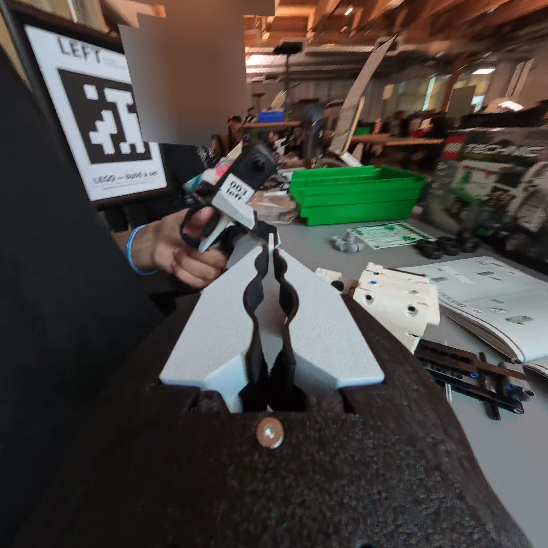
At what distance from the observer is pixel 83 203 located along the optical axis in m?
0.227

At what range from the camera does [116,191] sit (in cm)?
51.8

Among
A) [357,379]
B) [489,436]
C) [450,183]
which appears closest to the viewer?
[357,379]

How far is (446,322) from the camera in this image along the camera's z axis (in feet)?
0.918

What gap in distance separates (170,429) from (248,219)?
0.142 metres

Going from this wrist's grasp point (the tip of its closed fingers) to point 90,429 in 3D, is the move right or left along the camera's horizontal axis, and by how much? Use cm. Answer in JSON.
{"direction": "left", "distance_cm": 4.2}

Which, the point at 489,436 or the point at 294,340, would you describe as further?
the point at 489,436

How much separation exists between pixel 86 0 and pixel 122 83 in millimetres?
3840

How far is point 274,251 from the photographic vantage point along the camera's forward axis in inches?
5.06

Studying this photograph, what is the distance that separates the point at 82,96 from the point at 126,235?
33.3 cm

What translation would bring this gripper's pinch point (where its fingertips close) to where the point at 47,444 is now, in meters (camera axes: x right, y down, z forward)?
(-0.151, 0.130, 0.002)

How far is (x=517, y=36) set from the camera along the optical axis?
4.524 m

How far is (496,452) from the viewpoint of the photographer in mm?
168

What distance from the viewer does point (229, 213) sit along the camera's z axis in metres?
0.186

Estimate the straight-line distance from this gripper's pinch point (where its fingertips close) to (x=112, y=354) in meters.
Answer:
0.186

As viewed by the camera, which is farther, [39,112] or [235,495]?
[39,112]

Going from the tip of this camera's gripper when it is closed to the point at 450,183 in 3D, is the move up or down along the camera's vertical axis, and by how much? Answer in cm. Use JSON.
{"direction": "up", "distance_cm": 17.3}

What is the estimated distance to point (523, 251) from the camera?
37.4 cm

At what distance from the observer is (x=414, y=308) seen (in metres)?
0.181

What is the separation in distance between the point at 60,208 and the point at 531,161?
1.992 ft

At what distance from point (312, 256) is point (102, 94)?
0.528 meters

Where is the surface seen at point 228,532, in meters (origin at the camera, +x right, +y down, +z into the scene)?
(-0.007, 0.042, 0.038)

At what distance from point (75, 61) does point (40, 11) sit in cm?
6.1

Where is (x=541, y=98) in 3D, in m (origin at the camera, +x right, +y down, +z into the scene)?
(5.057, -3.306, 4.340)

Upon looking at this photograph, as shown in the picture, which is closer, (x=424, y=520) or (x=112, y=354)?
(x=424, y=520)

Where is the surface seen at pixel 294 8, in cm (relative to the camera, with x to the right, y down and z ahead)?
(45.4, -573.3, 497.4)

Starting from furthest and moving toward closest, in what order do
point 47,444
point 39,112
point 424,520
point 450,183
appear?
1. point 450,183
2. point 39,112
3. point 47,444
4. point 424,520
